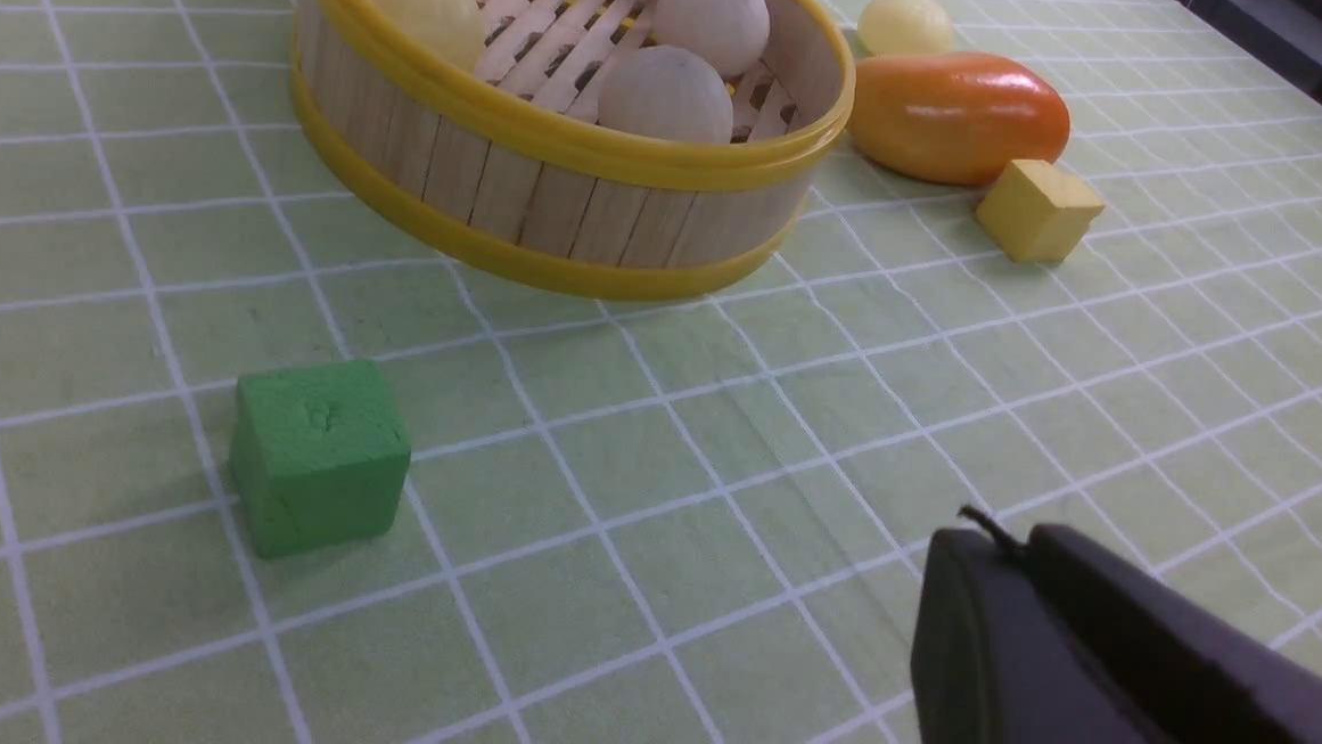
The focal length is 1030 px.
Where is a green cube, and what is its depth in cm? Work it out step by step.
Position in the image: (321, 443)
Edge pixels: (301, 368), (339, 542)
Apparent size = √((339 - 301)² + (542 - 368)²) = 178 px
Physical size ≈ 4.6 cm
Depth = focal length × physical size / apparent size = 1030 × 4.6 / 178 = 26.6 cm
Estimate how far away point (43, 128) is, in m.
0.34
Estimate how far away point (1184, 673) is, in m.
0.09
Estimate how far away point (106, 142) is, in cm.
34.7
